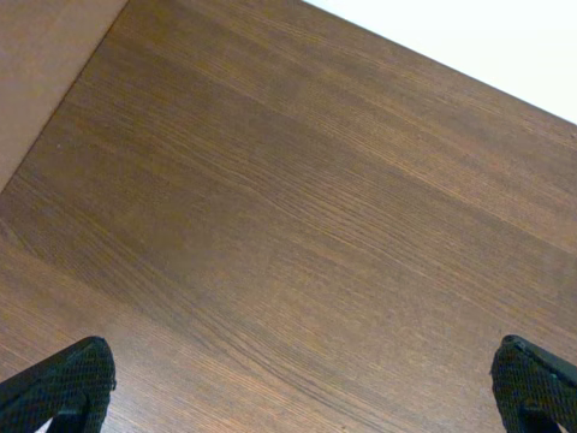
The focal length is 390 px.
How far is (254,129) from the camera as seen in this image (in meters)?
0.467

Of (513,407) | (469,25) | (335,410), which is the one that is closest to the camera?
(513,407)

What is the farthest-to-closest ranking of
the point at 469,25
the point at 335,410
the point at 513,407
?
1. the point at 469,25
2. the point at 335,410
3. the point at 513,407

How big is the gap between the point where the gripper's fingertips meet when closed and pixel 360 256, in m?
0.347

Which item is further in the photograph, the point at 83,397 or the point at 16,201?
the point at 16,201

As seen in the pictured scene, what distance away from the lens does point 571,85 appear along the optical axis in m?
0.447

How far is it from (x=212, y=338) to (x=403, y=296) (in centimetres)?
21.3

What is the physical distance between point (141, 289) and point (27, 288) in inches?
5.06

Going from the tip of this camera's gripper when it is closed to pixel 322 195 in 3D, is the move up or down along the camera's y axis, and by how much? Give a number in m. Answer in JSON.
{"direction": "up", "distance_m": 0.058}

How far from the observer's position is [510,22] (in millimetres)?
451

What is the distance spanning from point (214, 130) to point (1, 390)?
0.423m

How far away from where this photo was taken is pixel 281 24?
49.2cm

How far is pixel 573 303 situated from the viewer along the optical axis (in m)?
0.413

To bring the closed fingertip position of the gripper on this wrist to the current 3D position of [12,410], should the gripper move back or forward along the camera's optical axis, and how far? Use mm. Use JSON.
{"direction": "back", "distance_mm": 29}

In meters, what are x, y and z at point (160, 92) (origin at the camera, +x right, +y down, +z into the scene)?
(-0.155, -0.151, 0.481)

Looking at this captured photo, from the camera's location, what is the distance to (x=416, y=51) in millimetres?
477

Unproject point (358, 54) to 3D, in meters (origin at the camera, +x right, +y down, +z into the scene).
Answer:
(0.088, -0.200, 0.479)

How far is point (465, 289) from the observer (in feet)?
1.382

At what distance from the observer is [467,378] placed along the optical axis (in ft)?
1.327

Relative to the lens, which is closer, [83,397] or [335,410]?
[83,397]

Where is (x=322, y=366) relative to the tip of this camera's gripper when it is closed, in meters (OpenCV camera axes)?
(0.033, 0.126, 0.319)

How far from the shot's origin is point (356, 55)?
1.572ft

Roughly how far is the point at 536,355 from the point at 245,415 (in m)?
0.389

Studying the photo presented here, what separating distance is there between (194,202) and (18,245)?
204mm

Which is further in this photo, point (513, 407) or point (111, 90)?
point (111, 90)

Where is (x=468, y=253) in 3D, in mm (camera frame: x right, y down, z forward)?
(202, 41, 428)

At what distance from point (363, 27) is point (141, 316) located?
1.425 feet
